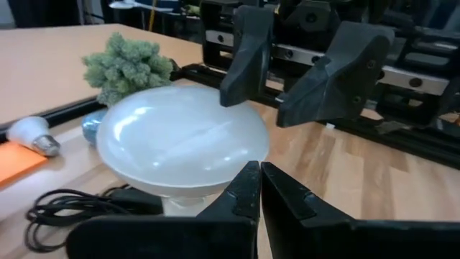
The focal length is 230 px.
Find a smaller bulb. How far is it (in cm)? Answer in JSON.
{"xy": [27, 132], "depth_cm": 32.3}
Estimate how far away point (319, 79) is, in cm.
11.2
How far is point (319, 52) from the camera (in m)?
0.15
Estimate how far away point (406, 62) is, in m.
0.14
